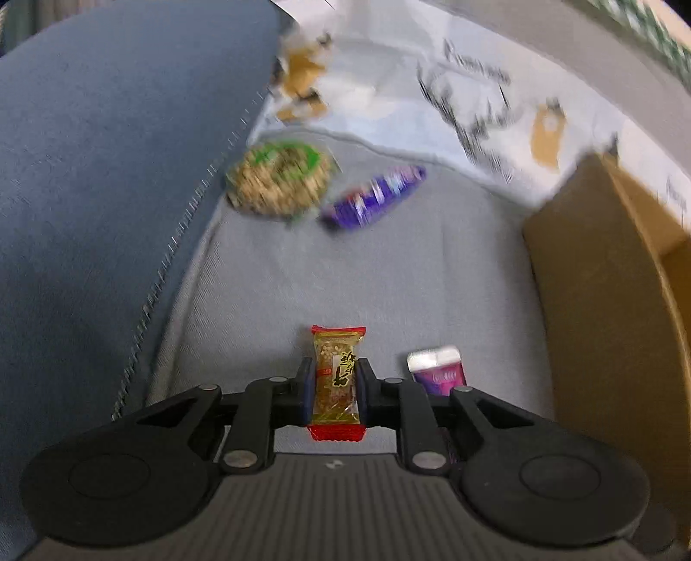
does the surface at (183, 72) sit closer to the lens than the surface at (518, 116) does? Yes.
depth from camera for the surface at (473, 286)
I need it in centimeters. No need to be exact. 26 centimeters from the camera.
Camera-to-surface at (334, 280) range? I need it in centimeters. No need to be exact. Looks like 23 centimeters.
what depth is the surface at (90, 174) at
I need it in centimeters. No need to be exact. The depth is 9 centimeters.
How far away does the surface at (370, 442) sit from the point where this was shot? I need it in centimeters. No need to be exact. I'd estimate 18 centimeters.
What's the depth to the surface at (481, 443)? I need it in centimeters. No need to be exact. Somewhere near 6 centimeters.
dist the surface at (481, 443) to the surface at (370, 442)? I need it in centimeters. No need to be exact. Best guess: 13 centimeters.
